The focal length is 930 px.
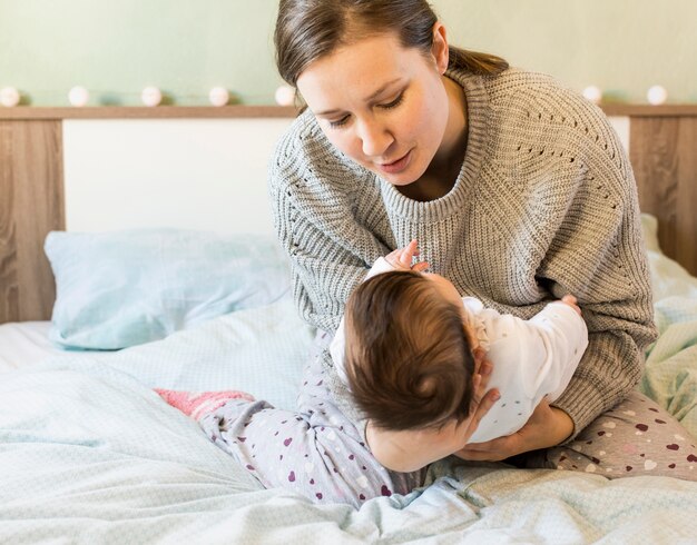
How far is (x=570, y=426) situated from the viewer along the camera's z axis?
1374 mm

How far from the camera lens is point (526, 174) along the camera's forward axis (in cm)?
143

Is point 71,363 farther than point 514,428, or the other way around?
point 71,363

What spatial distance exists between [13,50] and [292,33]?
1.64 meters

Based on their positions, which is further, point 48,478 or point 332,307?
point 332,307

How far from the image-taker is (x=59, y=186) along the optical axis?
2.59 m

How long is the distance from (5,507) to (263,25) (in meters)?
1.82

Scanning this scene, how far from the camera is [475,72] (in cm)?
147

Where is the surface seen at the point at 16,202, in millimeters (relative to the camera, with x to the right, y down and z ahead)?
(-916, -192, 2572)

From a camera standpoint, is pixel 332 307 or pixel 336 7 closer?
pixel 336 7

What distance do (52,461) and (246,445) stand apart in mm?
286

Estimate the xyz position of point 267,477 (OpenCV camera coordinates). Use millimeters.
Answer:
(-118, 301, 1365)

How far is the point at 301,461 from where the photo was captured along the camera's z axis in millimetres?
1350

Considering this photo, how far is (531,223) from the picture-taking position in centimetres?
141

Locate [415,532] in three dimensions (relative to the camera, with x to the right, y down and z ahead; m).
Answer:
(0.08, 0.32, 1.15)

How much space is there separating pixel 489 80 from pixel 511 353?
496mm

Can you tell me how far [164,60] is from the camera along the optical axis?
2643mm

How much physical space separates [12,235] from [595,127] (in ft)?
5.76

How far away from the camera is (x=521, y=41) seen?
106 inches

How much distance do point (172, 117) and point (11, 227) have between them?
0.54 meters

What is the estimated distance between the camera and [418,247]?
4.77 ft

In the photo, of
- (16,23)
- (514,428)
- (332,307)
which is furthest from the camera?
(16,23)

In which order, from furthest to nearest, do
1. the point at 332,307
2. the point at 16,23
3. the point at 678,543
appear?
the point at 16,23 → the point at 332,307 → the point at 678,543
